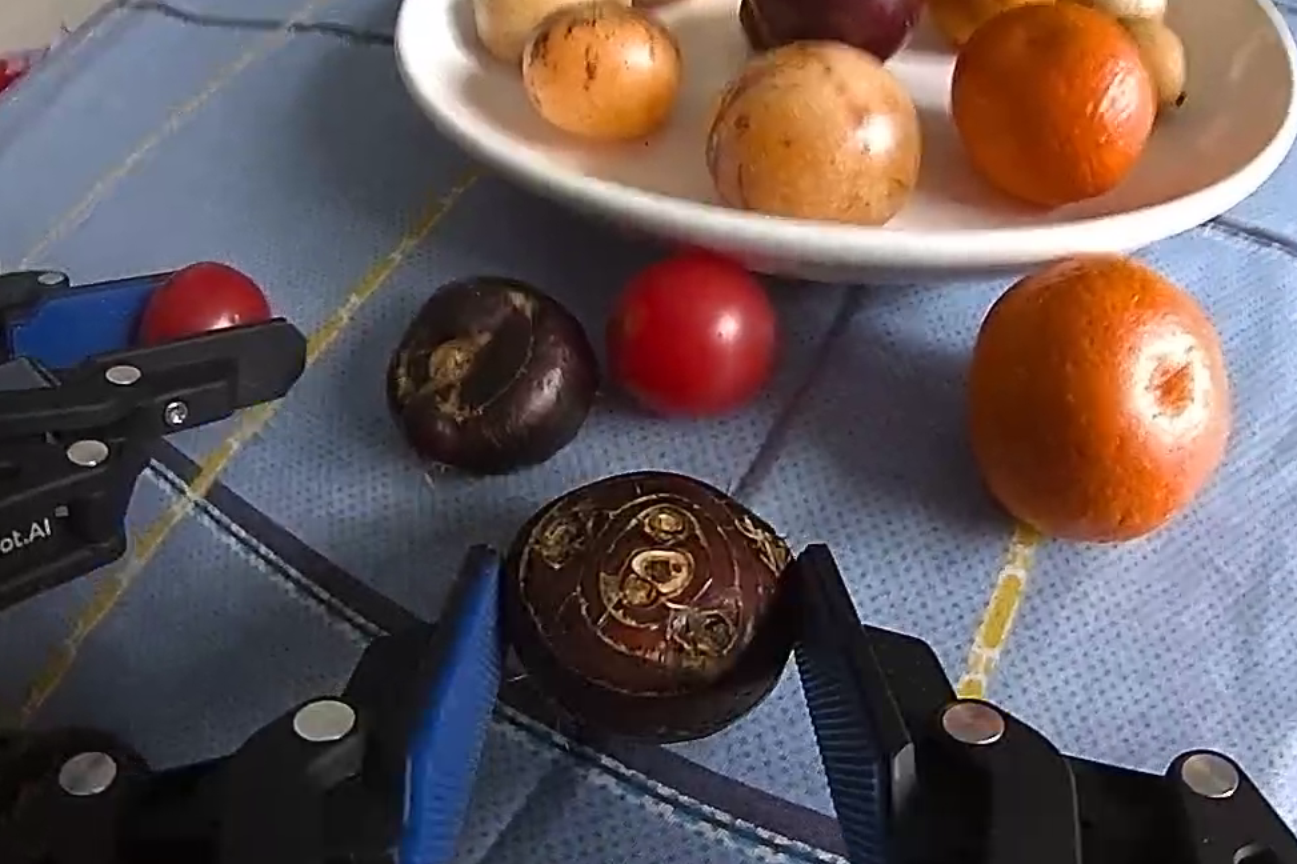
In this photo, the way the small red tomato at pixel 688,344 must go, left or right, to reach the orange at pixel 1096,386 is right.
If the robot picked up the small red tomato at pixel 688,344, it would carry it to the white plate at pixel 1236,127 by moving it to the right in the frame.
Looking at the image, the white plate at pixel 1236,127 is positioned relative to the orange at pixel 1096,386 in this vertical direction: up.
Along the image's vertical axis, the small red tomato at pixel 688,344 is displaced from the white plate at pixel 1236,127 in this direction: down.
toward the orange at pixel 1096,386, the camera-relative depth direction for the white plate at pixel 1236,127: closer
